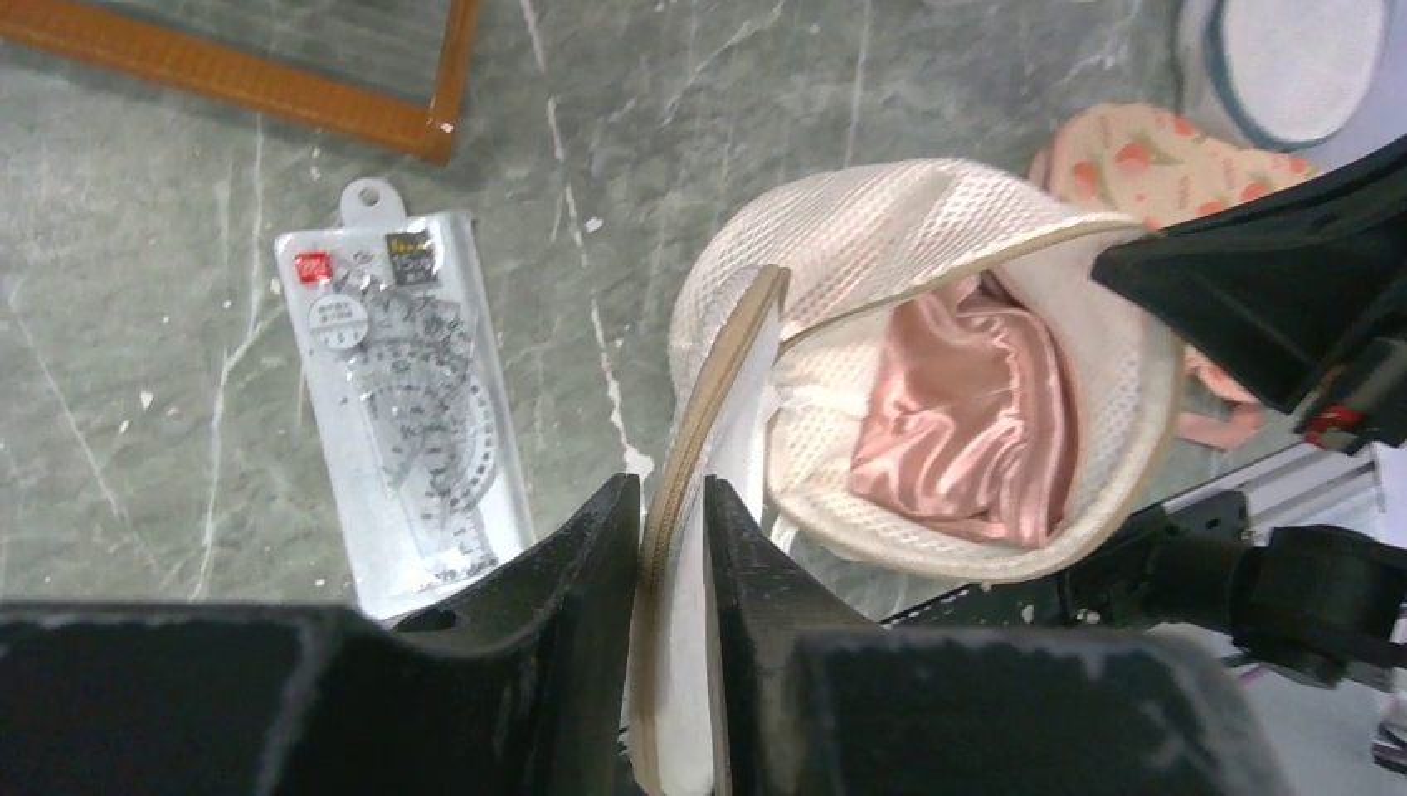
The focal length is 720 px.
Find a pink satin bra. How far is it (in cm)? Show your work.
Position in the image: (954, 417)
Opposite edges: (944, 531), (1008, 296)
Apparent size = sqrt((1008 - 944)**2 + (531 - 296)**2) = 244 px
Actual size ~ 11.0 cm
Depth = focal length * actual size / apparent size = 720 * 11.0 / 244 = 32.5 cm
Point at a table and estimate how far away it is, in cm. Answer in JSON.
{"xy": [150, 330], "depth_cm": 28.9}
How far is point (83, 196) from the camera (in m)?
0.281
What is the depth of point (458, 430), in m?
0.334
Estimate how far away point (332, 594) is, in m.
0.316
